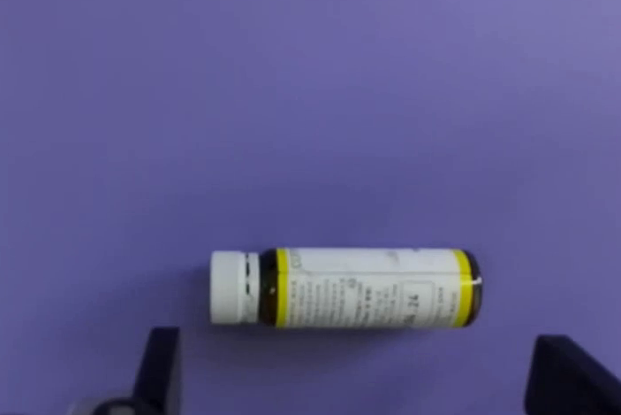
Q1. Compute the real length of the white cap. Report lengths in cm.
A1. Roughly 2.1 centimetres

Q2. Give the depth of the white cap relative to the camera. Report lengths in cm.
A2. Roughly 18.9 centimetres

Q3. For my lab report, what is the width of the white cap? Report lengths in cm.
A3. Roughly 1.4 centimetres

